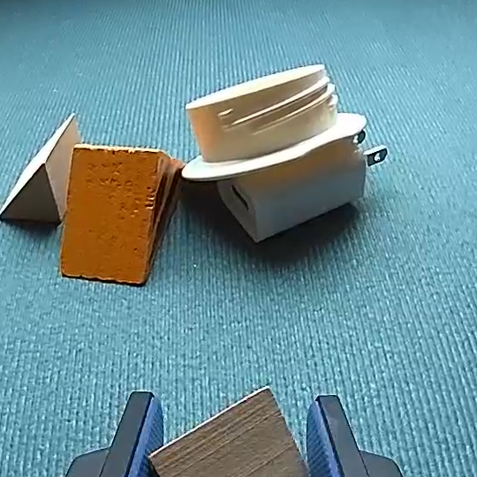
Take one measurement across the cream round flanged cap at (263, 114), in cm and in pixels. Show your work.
Real size ≈ 2.7 cm
Opposite edges: (253, 80), (279, 164)
Size in pixels = √((279 - 253)² + (164 - 80)²) = 88 px
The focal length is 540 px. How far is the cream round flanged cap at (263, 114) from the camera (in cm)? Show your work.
Depth = focal length · real size / size in pixels = 540 · 2.7 / 88 = 16.6 cm
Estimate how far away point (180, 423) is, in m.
0.138
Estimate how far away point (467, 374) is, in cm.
14.3
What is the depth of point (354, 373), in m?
0.146
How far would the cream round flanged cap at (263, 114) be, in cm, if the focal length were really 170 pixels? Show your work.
Depth = focal length · real size / size in pixels = 170 · 2.7 / 88 = 5.2 cm
